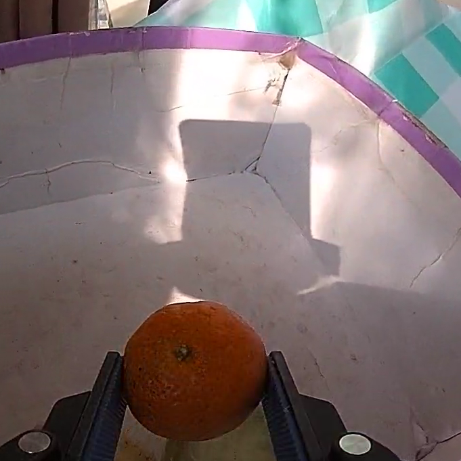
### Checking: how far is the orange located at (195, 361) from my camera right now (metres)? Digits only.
0.103

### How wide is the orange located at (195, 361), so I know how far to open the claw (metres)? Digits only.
0.038

